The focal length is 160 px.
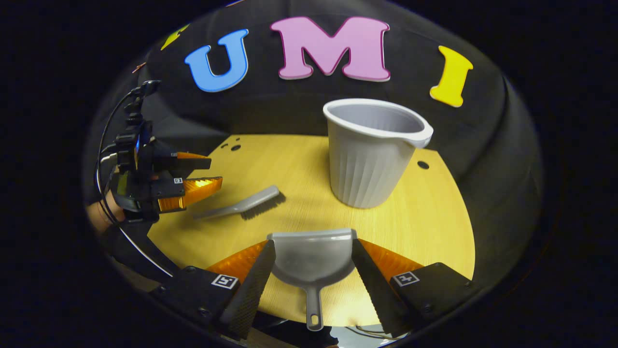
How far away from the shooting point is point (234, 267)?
8.7 cm

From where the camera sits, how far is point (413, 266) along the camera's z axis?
0.251 feet

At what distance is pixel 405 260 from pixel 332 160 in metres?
0.278

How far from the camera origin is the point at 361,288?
0.225 m

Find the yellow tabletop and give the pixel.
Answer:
(434, 217)

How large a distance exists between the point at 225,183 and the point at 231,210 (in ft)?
0.674

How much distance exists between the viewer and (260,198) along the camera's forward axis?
371mm

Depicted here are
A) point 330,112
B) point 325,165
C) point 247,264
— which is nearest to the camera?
point 247,264

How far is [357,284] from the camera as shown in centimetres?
23.4

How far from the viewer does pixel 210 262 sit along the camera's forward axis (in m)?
0.272

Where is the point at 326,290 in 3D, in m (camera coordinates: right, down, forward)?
(0.032, 0.256, 0.232)

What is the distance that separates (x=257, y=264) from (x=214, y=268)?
0.114 ft

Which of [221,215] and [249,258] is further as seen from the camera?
[221,215]

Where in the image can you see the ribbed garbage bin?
(370, 152)

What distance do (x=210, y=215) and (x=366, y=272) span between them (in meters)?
0.365

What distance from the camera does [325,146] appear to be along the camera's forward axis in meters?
0.630

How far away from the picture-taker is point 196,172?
553 millimetres

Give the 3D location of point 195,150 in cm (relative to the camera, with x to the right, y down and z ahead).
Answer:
(-71.9, -19.4, 76.1)
